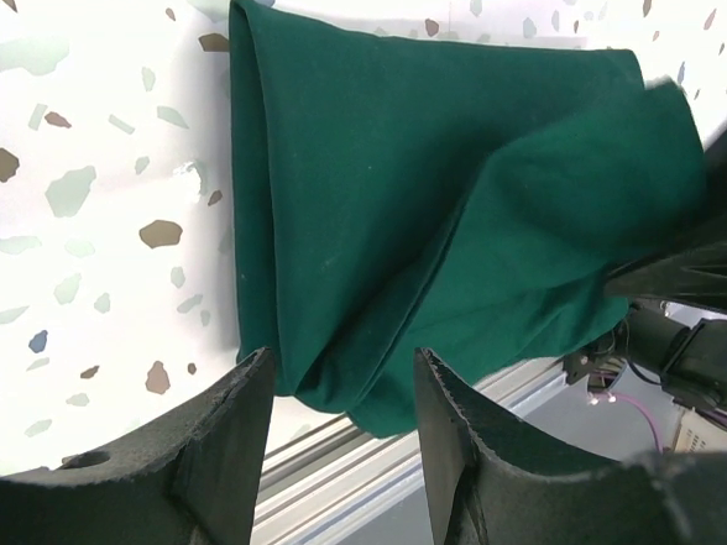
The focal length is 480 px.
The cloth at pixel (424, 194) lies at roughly 0.243 m from the camera.
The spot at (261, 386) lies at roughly 0.125 m from the camera.
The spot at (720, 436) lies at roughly 0.796 m from the camera.
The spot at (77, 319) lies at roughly 0.221 m from the camera.
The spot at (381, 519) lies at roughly 0.420 m from the camera.
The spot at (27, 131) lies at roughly 0.185 m from the camera.
